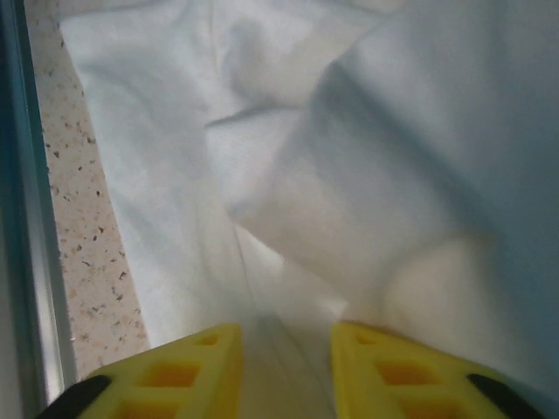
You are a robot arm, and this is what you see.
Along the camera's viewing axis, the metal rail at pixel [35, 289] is 5.1 inches out.
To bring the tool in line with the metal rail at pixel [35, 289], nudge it left.
